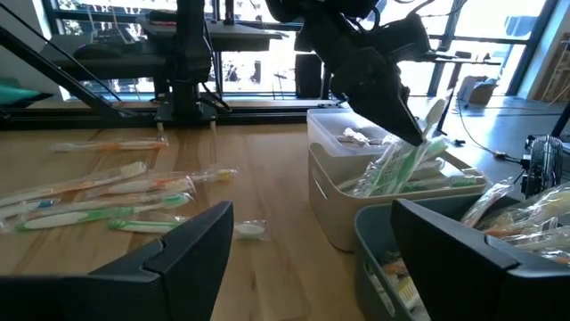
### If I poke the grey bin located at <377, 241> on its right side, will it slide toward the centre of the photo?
yes

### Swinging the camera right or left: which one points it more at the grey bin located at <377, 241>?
right

